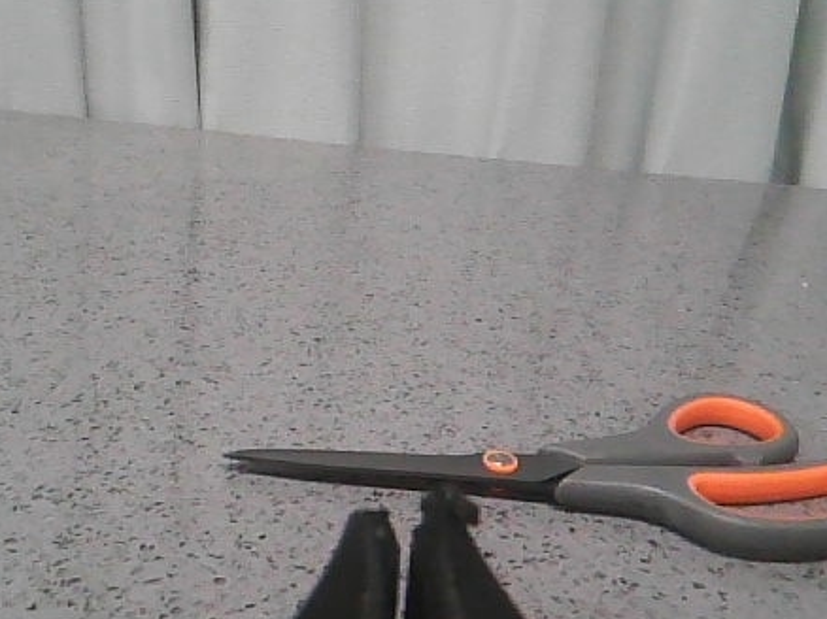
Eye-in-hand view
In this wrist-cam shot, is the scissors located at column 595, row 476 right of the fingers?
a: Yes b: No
a
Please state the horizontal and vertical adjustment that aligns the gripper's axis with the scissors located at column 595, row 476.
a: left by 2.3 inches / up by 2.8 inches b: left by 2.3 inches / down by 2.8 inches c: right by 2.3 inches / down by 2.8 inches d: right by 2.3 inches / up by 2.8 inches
c
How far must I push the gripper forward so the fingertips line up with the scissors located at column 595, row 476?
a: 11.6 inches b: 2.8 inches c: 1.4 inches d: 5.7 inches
d
